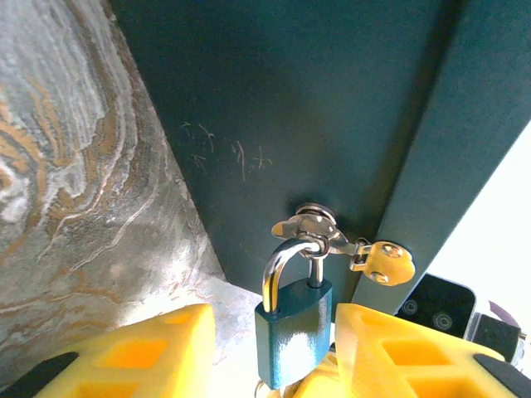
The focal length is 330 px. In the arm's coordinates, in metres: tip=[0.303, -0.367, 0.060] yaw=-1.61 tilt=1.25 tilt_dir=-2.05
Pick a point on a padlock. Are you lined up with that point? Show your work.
Padlock: at (292, 336)
Spot straight below the gripper: (148, 274)
Gap right in the picture ≈ -0.005 m (measured in the arm's xy plane; from this camera angle, the point appears right of the landing spot)
Gap up in the picture ≈ 0.007 m (measured in the arm's xy plane; from this camera angle, the point appears below the landing spot)
Picture right, in the arm's axes = (cos(yaw), sin(yaw)) = (cos(-1.61), sin(-1.61)) = (-0.039, -0.999)
Picture up, in the arm's axes = (-sin(yaw), cos(yaw)) = (0.999, -0.039)
Move = gap right × picture right + gap up × picture up = -0.005 × (-0.039, -0.999) + 0.007 × (0.999, -0.039) = (0.007, 0.005) m
Target = tip + move = (0.303, -0.367) + (0.007, 0.005) = (0.310, -0.362) m
Distance to move = √(0.007² + 0.005²) = 0.009 m
Lined up (within 0.02 m)? 0.009 < 0.02, so yes
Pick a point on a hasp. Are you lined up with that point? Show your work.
Hasp: at (319, 228)
Spot straight below the gripper: (148, 274)
Gap right in the picture ≈ 0.016 m
Gap up in the picture ≈ 0.027 m
Picture right, in the arm's axes = (cos(yaw), sin(yaw)) = (cos(-1.61), sin(-1.61)) = (-0.039, -0.999)
Picture up, in the arm's axes = (-sin(yaw), cos(yaw)) = (0.999, -0.039)
Move = gap right × picture right + gap up × picture up = 0.016 × (-0.039, -0.999) + 0.027 × (0.999, -0.039) = (0.026, -0.017) m
Target = tip + move = (0.303, -0.367) + (0.026, -0.017) = (0.329, -0.384) m
Distance to move = √(0.026² + (-0.017)²) = 0.031 m
Lined up (within 0.02 m)? 0.031 ≥ 0.02, so no
